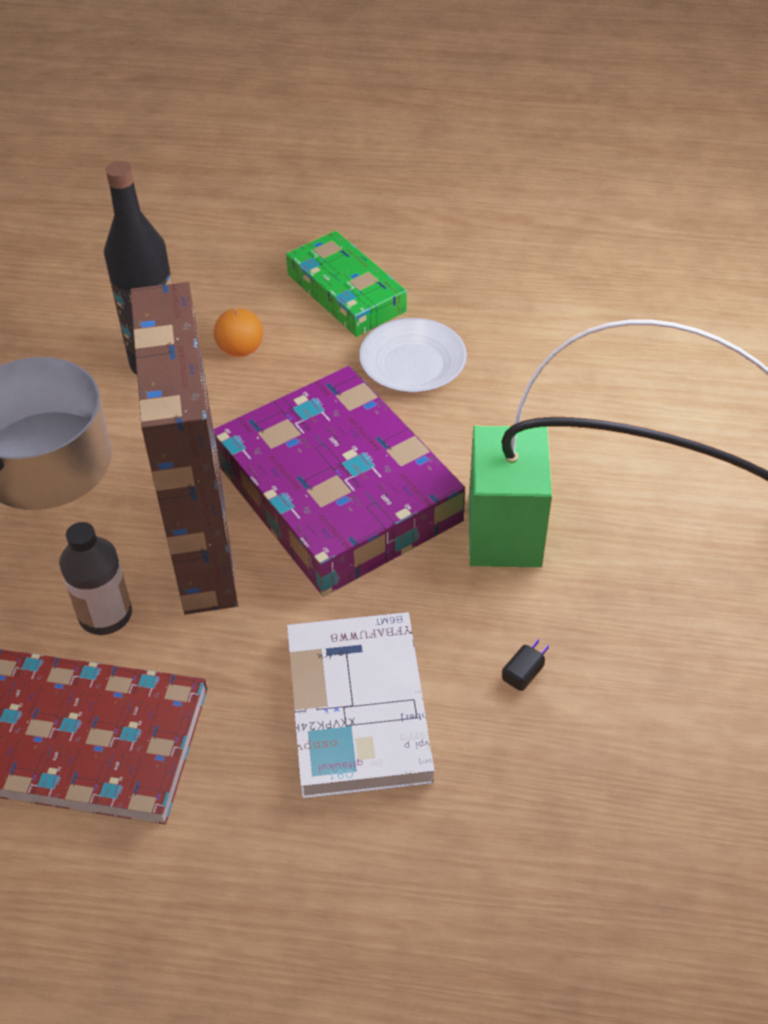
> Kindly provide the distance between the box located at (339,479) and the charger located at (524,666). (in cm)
31 cm
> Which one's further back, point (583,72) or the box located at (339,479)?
Point (583,72)
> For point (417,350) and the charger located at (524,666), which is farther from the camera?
Point (417,350)
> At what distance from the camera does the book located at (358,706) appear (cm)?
130 cm
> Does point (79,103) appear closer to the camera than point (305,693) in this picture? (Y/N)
N
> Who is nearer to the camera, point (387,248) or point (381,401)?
Point (381,401)
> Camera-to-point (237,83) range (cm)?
212 cm
